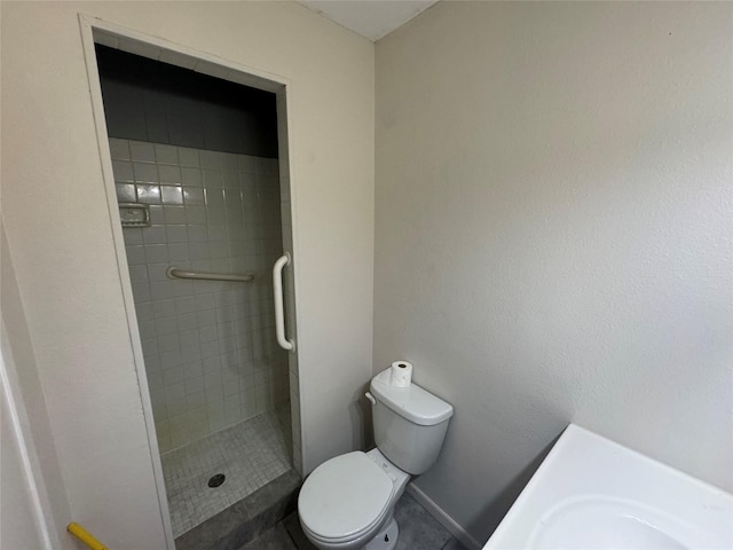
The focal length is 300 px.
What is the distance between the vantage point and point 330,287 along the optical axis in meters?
1.40

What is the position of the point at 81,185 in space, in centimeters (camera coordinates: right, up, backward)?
(-77, 24, -82)

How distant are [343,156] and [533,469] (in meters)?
1.42

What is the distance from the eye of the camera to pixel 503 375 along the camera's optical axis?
3.59 feet

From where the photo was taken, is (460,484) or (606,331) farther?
(460,484)

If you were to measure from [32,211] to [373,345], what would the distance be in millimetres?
1348

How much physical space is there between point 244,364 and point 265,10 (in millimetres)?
1857

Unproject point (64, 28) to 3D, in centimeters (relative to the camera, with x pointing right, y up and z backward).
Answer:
(-76, 62, -77)

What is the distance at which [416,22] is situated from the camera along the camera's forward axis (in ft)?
3.88

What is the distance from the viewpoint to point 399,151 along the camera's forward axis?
133 centimetres

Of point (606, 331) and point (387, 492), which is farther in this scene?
point (387, 492)

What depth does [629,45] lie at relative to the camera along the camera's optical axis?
0.75 metres

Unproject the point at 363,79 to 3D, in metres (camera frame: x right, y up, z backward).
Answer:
(-0.01, 0.87, -1.36)

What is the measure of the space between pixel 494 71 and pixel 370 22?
22.8 inches

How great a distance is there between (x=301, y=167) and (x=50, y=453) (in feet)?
3.85

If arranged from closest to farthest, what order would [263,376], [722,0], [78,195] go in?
[722,0], [78,195], [263,376]

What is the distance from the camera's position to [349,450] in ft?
5.55

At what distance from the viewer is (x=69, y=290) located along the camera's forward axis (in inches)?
33.0

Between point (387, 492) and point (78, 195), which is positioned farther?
point (387, 492)

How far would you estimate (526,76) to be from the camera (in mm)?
930

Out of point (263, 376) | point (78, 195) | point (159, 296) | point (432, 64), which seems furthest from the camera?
point (263, 376)

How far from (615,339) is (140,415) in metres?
1.47

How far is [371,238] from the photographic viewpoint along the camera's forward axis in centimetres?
151
